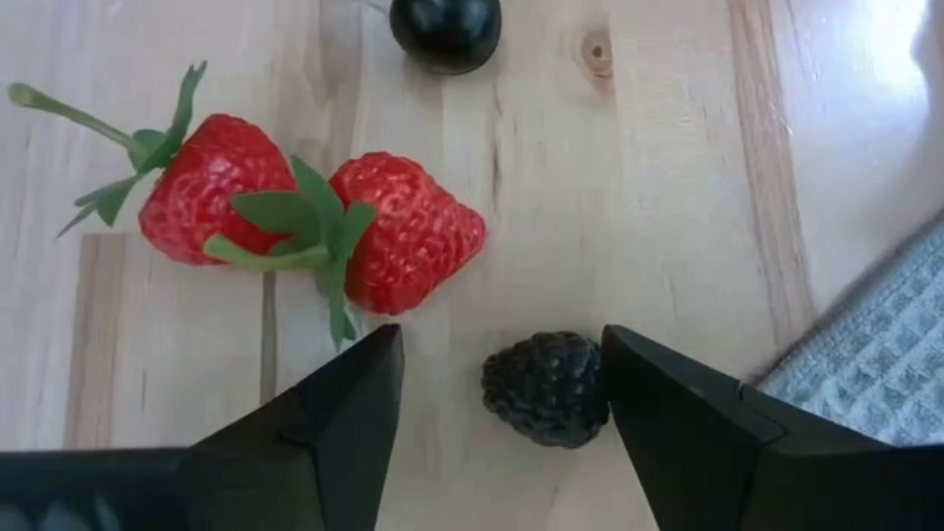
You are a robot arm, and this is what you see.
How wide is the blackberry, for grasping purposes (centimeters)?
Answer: About 2.6 cm
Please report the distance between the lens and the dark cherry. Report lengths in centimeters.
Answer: About 10.7 cm
